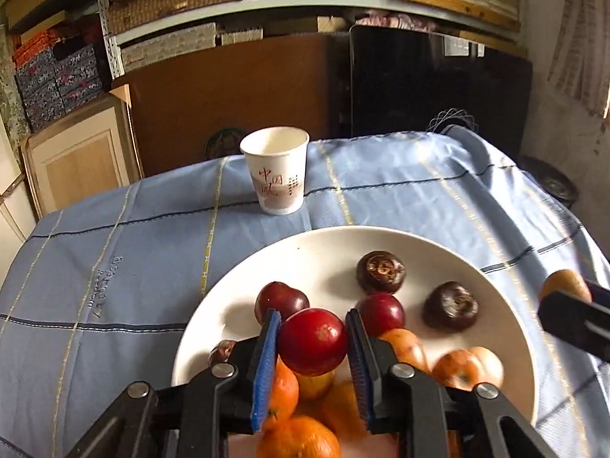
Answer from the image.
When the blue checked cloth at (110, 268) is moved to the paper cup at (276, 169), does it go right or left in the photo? Right.
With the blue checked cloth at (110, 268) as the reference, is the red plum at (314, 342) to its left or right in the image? Right.
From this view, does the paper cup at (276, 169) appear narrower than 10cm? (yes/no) Yes.
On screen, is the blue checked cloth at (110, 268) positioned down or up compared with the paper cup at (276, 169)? Down.
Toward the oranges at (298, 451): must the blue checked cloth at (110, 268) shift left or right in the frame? Right.
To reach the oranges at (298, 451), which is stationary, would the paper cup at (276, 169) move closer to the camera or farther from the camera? Closer.
